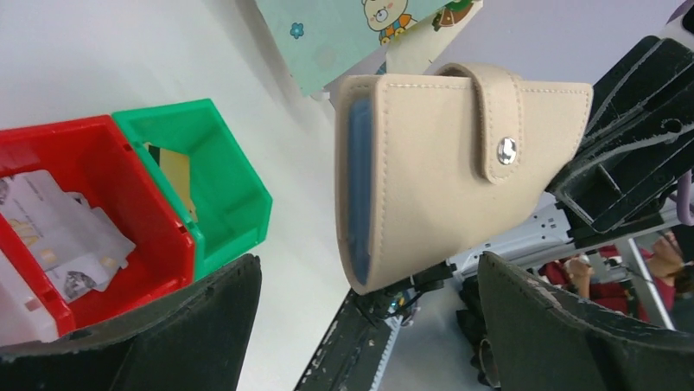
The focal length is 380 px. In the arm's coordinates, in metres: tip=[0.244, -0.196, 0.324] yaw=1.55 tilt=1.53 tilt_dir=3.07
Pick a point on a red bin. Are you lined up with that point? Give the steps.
Red bin: pixel (60, 242)
Spot straight below the gripper: (367, 255)
Offset right in the image: about -0.069 m
Offset up in the image: about 0.096 m
Image right, in the arm's axes = (cos(yaw), sin(yaw)) = (cos(1.55), sin(1.55)) = (0.021, 1.000)
Image up, in the arm's axes = (-sin(yaw), cos(yaw)) = (-1.000, 0.021)
Move = offset right * image right + offset up * image up = -0.069 * (0.021, 1.000) + 0.096 * (-1.000, 0.021) = (-0.097, -0.067) m
Goal = tip + move = (0.244, -0.196) + (-0.097, -0.067) = (0.147, -0.263) m
Length of the move = sqrt((-0.097)^2 + (-0.067)^2) = 0.118 m
Lined up (within 0.02 m)? 0.118 >= 0.02, so no
